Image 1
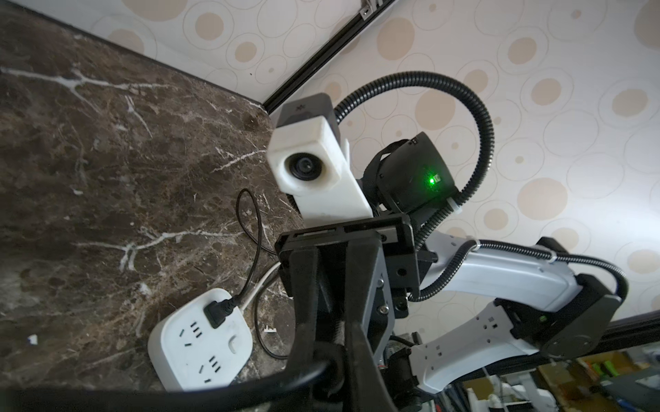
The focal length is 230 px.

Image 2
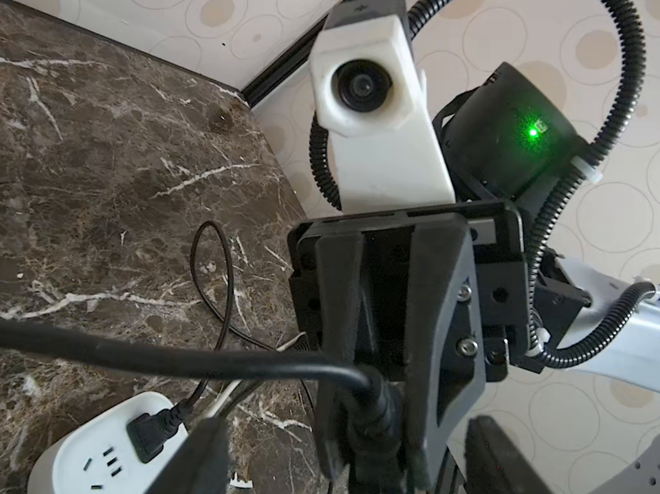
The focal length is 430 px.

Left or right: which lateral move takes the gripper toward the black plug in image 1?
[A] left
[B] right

[A]

